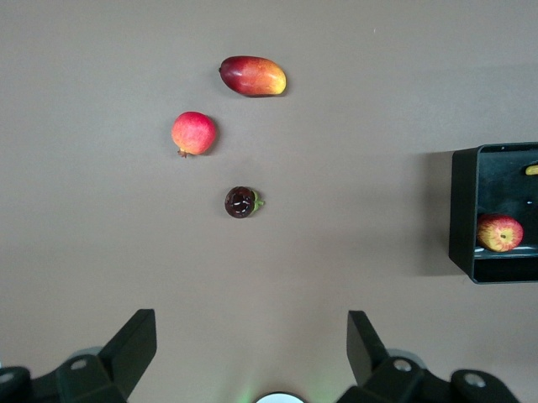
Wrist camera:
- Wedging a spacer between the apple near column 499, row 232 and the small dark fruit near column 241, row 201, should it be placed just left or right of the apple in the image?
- left
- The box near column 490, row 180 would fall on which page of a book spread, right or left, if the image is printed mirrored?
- left
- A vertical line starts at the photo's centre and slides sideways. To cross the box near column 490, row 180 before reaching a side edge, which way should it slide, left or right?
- right
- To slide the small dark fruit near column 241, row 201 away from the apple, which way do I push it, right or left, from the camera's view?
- left
